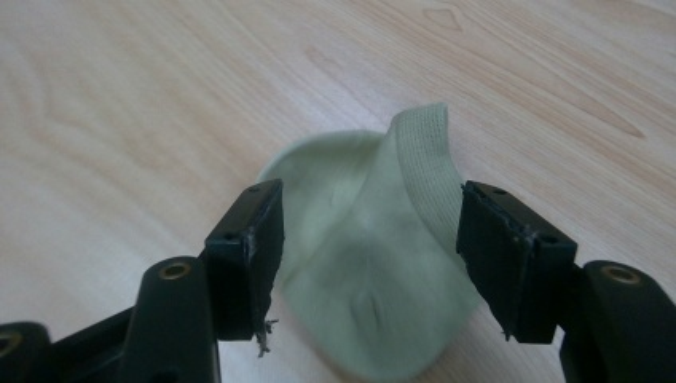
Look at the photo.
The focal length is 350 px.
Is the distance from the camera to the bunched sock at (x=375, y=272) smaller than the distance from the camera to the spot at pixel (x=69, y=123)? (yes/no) Yes.
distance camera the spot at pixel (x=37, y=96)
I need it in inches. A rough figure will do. The depth is 7 in.
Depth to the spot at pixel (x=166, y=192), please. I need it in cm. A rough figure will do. About 15 cm from the camera.
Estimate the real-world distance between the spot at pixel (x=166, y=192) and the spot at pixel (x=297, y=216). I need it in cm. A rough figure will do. That's roughly 7 cm.
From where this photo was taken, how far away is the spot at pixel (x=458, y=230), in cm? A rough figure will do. It's 10 cm away.
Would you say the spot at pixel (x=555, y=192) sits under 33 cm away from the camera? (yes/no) Yes.
